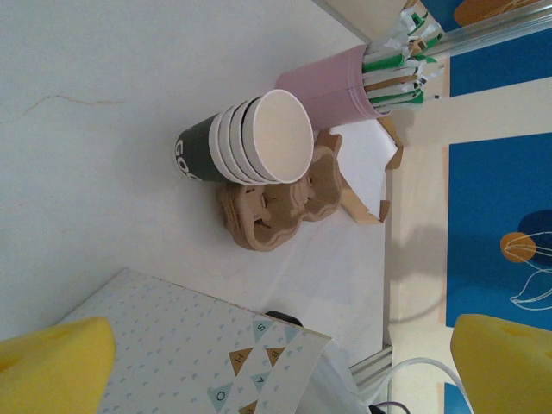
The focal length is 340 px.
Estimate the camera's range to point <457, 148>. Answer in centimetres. Approximately 77.1 centimetres.
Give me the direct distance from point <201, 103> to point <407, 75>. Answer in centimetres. Approximately 25.3 centimetres.
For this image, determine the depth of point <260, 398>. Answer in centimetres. Approximately 17.7 centimetres.
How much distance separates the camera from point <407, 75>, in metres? Approximately 0.376 metres.
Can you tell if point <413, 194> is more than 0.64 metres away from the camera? Yes.
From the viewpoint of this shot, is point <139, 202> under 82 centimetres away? Yes.
